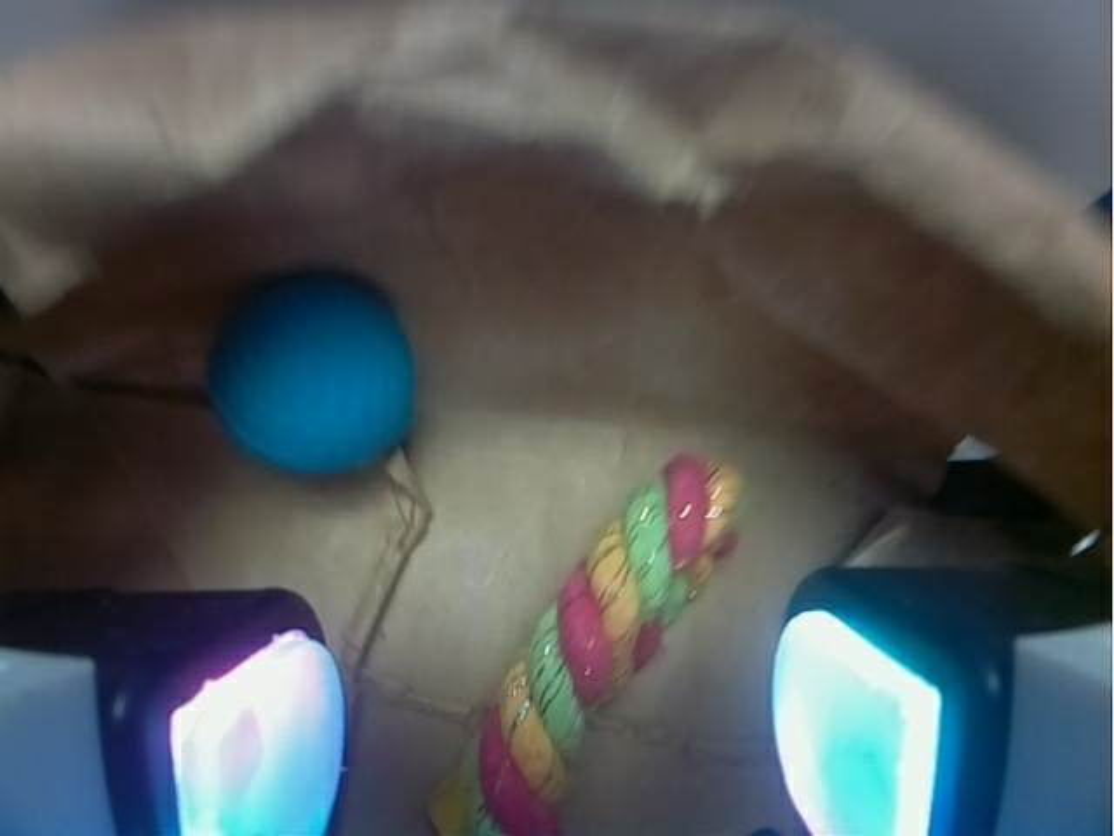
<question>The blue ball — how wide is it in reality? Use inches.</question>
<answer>1.6 inches</answer>
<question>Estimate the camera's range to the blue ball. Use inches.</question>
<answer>4.2 inches</answer>
